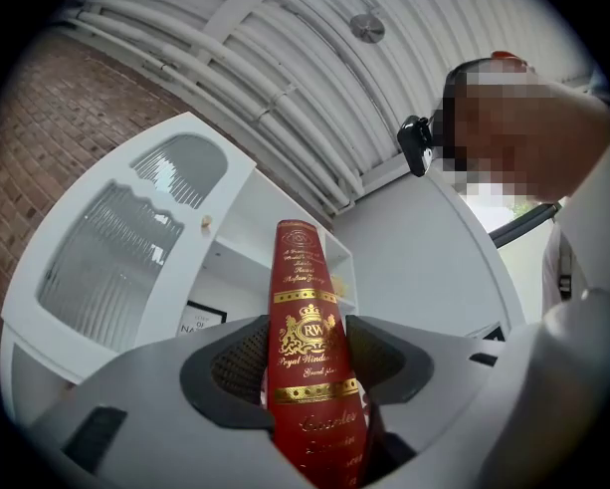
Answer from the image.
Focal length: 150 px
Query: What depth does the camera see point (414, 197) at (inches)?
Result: Roughly 41.3 in.
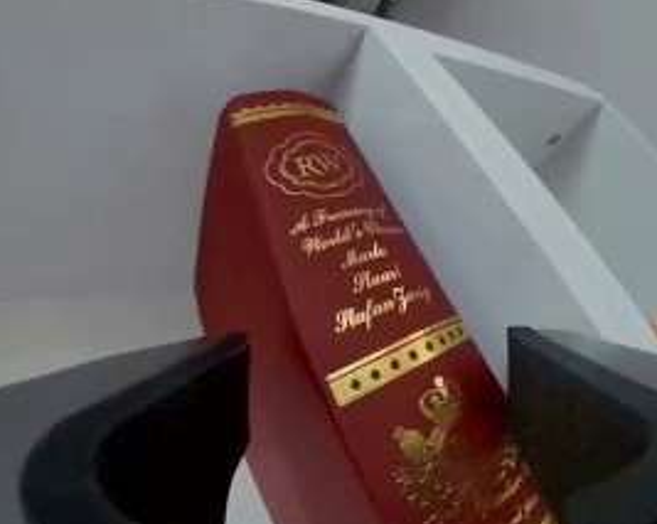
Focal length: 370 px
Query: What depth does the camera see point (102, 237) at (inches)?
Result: Roughly 8.4 in.
